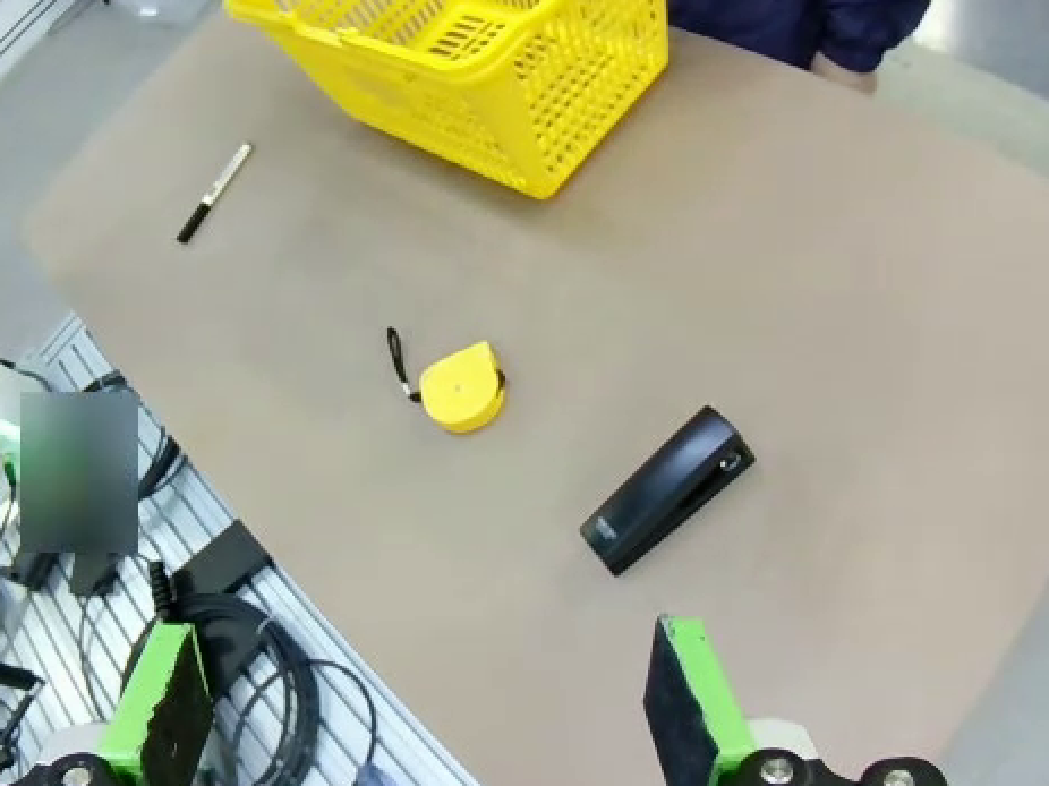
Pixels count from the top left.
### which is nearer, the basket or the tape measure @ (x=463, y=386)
The tape measure

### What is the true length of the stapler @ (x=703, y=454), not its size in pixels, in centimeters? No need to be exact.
11cm

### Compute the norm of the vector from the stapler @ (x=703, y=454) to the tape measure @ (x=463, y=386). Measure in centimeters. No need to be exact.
19cm

